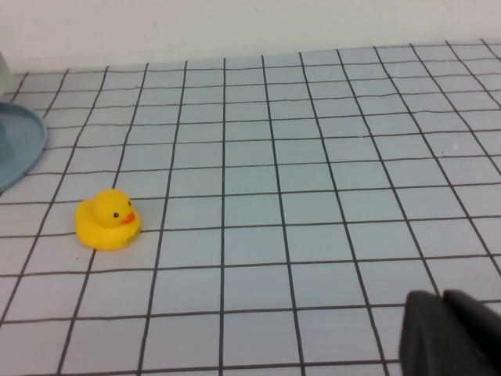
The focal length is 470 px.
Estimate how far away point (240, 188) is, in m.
0.381
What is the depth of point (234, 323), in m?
0.289
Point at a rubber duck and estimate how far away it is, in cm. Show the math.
Position in the image: (106, 218)
Endpoints: (78, 237), (133, 208)
Apparent span = sqrt((133 - 78)**2 + (237 - 208)**2) = 62 px
Real span ~ 4.4 cm
Depth = focal length * real span / apparent span = 470 * 4.4 / 62 = 33.4 cm
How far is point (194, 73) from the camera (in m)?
0.525
